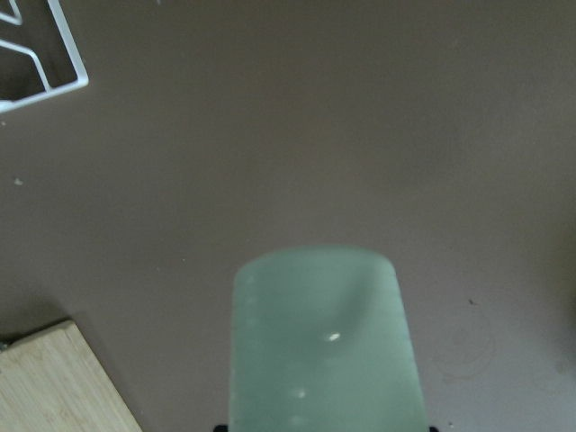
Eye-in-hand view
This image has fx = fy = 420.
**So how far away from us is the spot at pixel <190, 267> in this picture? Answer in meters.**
0.357 m

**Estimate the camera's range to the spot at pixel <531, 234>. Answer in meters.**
0.354 m

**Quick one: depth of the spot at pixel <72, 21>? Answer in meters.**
0.308 m

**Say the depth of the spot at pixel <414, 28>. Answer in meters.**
0.312 m

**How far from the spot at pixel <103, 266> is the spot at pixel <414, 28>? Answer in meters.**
0.315 m

